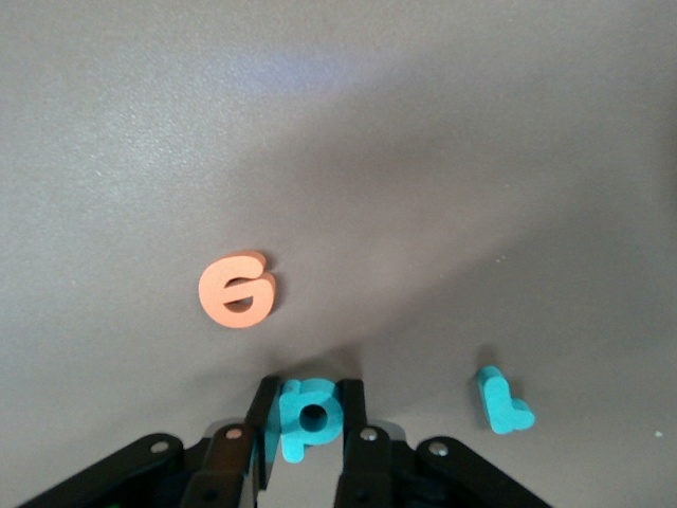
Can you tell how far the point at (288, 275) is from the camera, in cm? roughly 14.5 cm
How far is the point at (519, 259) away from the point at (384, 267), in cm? roughly 4.8 cm
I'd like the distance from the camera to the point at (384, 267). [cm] roughly 14.4 cm
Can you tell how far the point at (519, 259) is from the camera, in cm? roughly 14.4 cm
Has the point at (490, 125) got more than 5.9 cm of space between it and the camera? yes
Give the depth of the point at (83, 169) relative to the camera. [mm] roughly 135 mm
